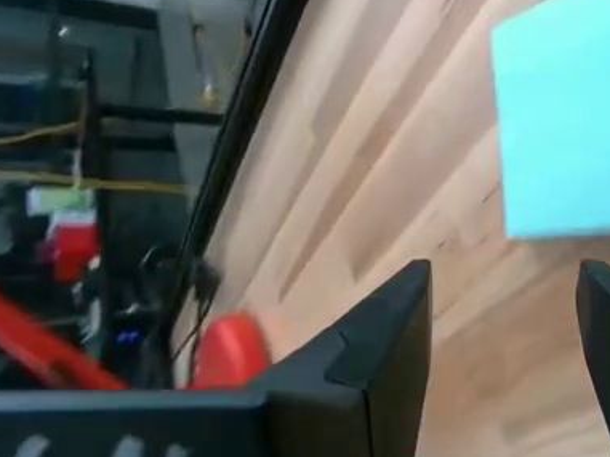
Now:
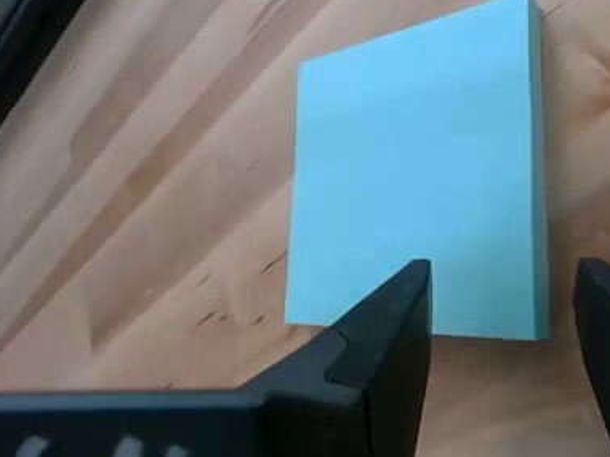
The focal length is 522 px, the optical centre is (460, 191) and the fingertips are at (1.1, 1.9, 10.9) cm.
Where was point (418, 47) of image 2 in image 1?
out of view
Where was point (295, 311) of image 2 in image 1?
[513, 228]
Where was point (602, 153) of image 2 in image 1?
out of view
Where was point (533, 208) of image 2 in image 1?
out of view
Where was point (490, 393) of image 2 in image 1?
out of view
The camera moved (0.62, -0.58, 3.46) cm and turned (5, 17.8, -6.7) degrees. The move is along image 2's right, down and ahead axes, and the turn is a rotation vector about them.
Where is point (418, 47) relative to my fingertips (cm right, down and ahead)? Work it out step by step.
In image 1: out of view, so can't triangulate
Estimated depth ≈ 13.1 cm
Right of the camera = (x - centre x) * depth / focal length = (418 - 460) * 13.1 / 522 = -1.1 cm
Down from the camera = (y - centre y) * depth / focal length = (47 - 191) * 13.1 / 522 = -3.6 cm
Offset = (right, down, depth) - fingertips = (-1.1, -3.6, 13.1) - (1.1, 1.9, 10.9) = (-2.2, -5.5, 2.2) cm
Between the fingers? no
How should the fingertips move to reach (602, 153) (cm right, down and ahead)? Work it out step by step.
In image 1: out of view, so can't triangulate
Estimated depth ≈ 11.1 cm
Right of the camera = (x - centre x) * depth / focal length = (602 - 460) * 11.1 / 522 = 3.0 cm
Down from the camera = (y - centre y) * depth / focal length = (153 - 191) * 11.1 / 522 = -0.8 cm
Offset = (right, down, depth) - fingertips = (3.0, -0.8, 11.1) - (1.1, 1.9, 10.9) = (1.9, -2.7, 0.2) cm
Between the fingers? no
